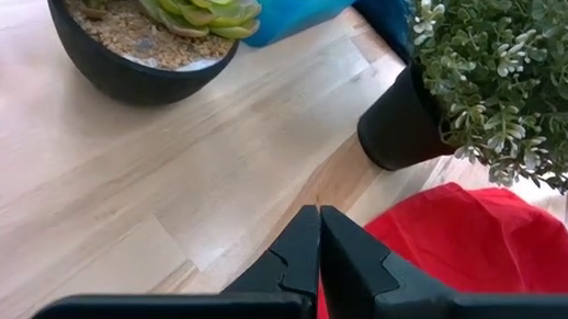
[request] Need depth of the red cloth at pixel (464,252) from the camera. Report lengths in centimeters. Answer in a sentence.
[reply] It's 33.0 cm away.
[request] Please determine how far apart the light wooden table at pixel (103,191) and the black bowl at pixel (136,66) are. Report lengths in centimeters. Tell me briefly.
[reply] Close to 7.1 cm.
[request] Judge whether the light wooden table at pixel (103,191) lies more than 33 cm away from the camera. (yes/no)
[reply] No.
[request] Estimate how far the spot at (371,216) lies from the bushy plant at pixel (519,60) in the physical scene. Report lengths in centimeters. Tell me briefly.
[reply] 15.8 cm
